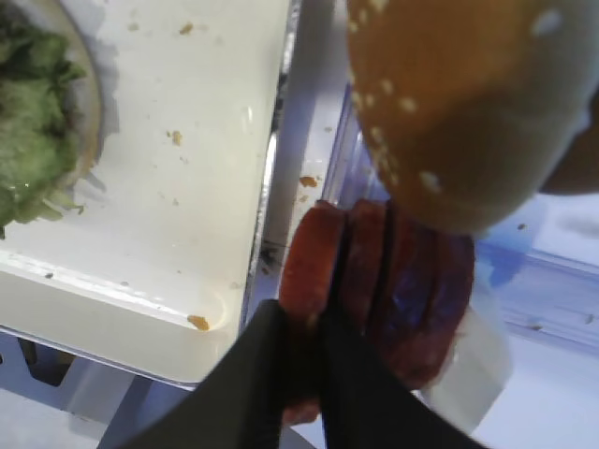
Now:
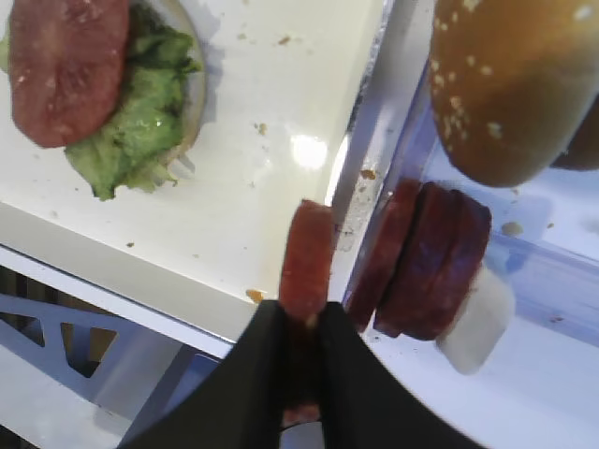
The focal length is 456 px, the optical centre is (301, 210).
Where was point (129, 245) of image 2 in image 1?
[48, 276]
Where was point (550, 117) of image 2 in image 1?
[506, 168]
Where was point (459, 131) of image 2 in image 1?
[388, 172]
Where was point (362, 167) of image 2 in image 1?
[301, 174]
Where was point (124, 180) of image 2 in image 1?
[11, 217]
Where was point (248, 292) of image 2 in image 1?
[190, 318]
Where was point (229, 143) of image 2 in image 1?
[141, 156]
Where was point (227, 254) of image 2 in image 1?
[161, 280]
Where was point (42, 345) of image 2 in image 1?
[1, 362]
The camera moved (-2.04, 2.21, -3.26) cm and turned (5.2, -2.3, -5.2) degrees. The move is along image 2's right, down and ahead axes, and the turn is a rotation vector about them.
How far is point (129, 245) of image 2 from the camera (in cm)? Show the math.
In image 1: (48, 276)
Lens distortion: small
With the camera's turn undone = (48, 276) rotated by (-5.2, 2.3, 5.2) degrees = (61, 295)
Parallax in x = 61 − 129 = -68 px
Pixels from centre = 61 − 301 = -240 px
Depth = (focal length × move right − pixels from centre × move ahead) ÷ parallax = (456 × (-2.04) − (-240) × (-3.26)) ÷ (-68) = (-930.24 − 782.4) ÷ (-68) = -1712.64 ÷ (-68) = 25.2 cm
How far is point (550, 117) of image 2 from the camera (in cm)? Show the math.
In image 1: (506, 168)
Lens distortion: small
With the camera's turn undone = (506, 168) rotated by (-5.2, 2.3, 5.2) degrees = (529, 229)
Parallax in y = 229 − 117 = 112 px
Pixels from centre = 229 − 210 = 19 px
Depth = (focal length × move down − pixels from centre × move ahead) ÷ parallax = (456 × 2.21 − 19 × (-3.26)) ÷ 112 = (1007.76 − (-61.94)) ÷ 112 = 1069.7 ÷ 112 = 9.6 cm
